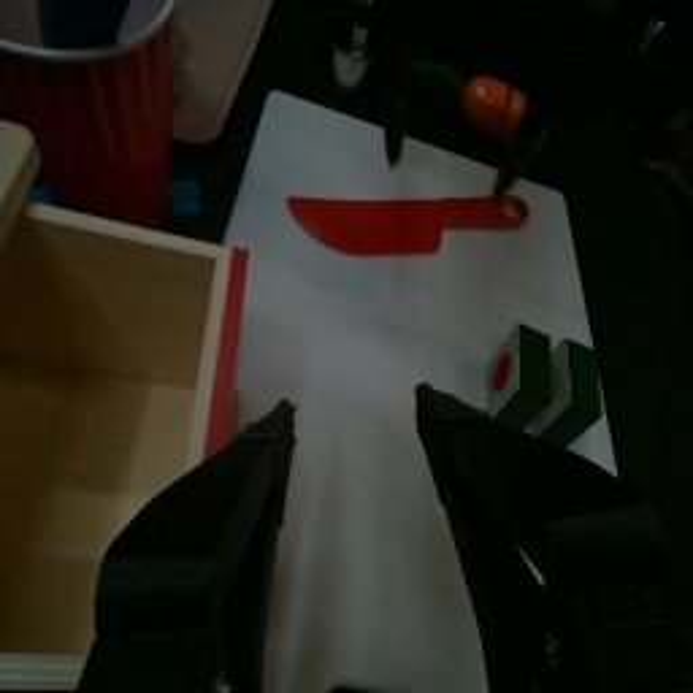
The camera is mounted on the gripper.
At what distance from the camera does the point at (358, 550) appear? 21.5 cm
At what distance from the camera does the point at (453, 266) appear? 30.1 cm
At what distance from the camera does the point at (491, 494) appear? 9.4 cm
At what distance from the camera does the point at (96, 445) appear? 19.6 cm
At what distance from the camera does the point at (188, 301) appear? 16.2 cm
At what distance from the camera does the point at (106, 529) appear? 18.4 cm
